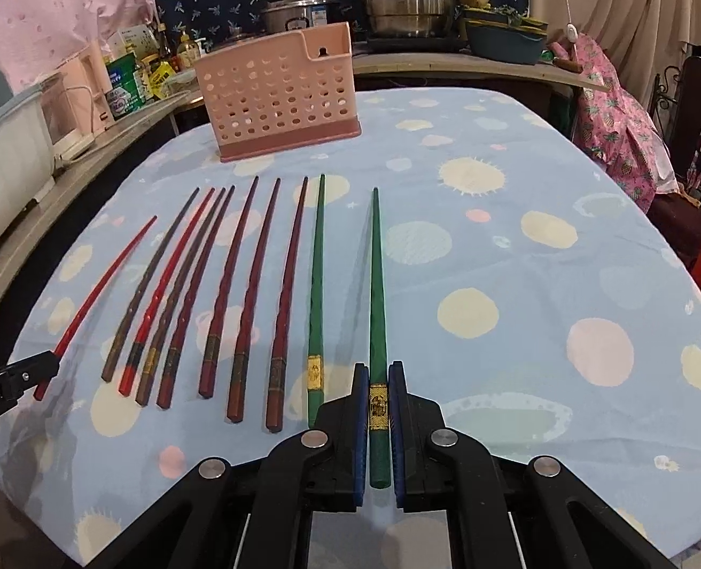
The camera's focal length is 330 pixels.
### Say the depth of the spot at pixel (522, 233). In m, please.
About 0.218 m

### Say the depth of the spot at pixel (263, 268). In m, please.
About 0.233 m

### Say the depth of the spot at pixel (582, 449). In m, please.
About 0.113 m

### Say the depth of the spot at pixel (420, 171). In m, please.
About 0.294 m

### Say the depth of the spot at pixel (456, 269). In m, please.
About 0.204 m

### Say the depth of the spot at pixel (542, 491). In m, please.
About 0.048 m

